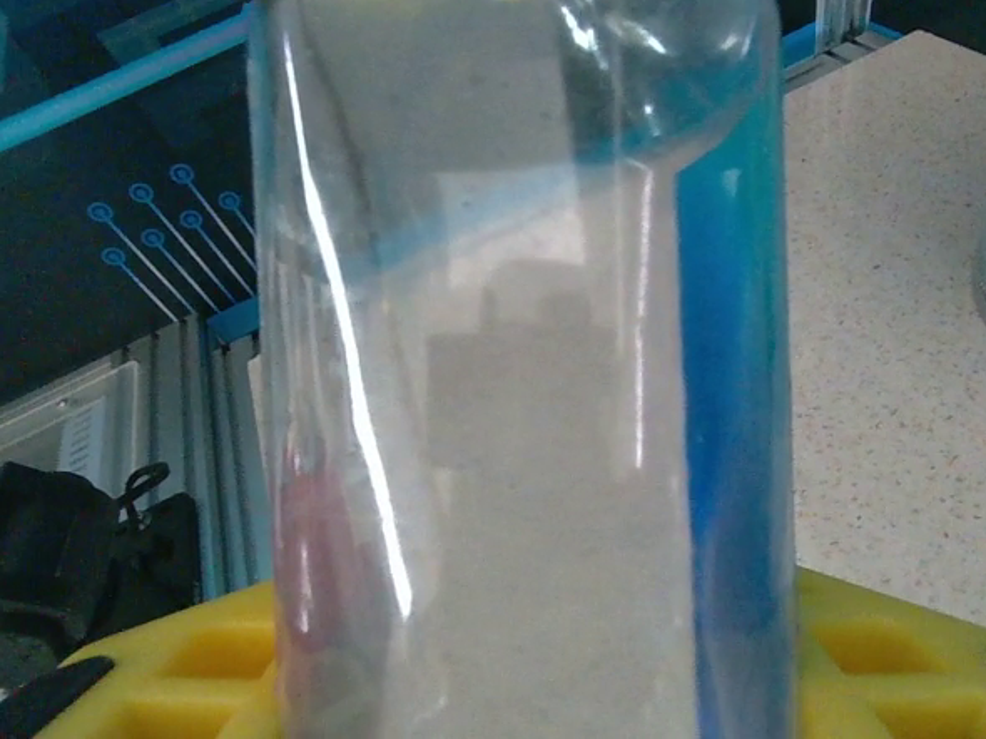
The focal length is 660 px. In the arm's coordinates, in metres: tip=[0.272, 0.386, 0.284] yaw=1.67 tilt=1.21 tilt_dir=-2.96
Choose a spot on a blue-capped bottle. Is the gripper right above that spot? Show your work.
Blue-capped bottle: pixel (518, 149)
Going straight down, the gripper lands at: (546, 587)
Offset right in the image: about 0.011 m (as if seen from straight overhead; perspective puts the point's pixel left of the landing spot)
Offset up in the image: about 0.018 m
Image right, in the arm's axes = (cos(yaw), sin(yaw)) = (cos(1.67), sin(1.67)) = (-0.099, 0.995)
Image up, in the arm's axes = (-sin(yaw), cos(yaw)) = (-0.995, -0.099)
Move = offset right * image right + offset up * image up = 0.011 * (-0.099, 0.995) + 0.018 * (-0.995, -0.099) = (-0.019, 0.009) m
Goal = tip + move = (0.272, 0.386) + (-0.019, 0.009) = (0.253, 0.395) m
Length of the move = sqrt((-0.019)^2 + 0.009^2) = 0.021 m
Lined up (within 0.02 m)? 0.021 >= 0.02, so no
